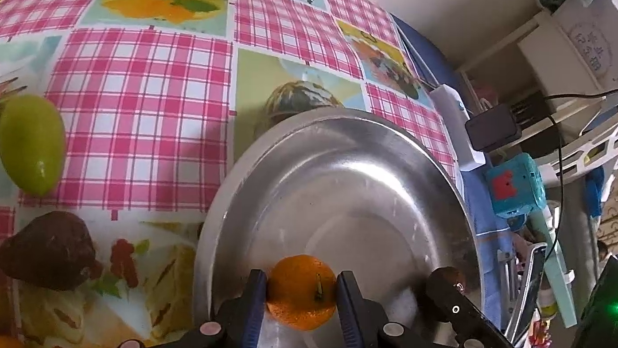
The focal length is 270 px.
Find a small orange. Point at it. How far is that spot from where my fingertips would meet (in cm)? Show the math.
Where the fingertips would meet: at (297, 276), depth ≈ 13.1 cm
Small orange: at (301, 284), depth ≈ 11.6 cm
Forward = object depth − fingertip depth = 11.6 − 13.1 = -1.5 cm
Right of the fingertips ≈ 0.2 cm
Down from the fingertips ≈ 0.0 cm
Straight-line distance = √(forward² + right² + down²) = √((-1.5)² + 0.2² + 0.0²) = 1.5 cm
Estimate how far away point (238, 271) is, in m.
0.127
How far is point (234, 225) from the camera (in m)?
0.120
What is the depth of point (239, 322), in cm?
8.2
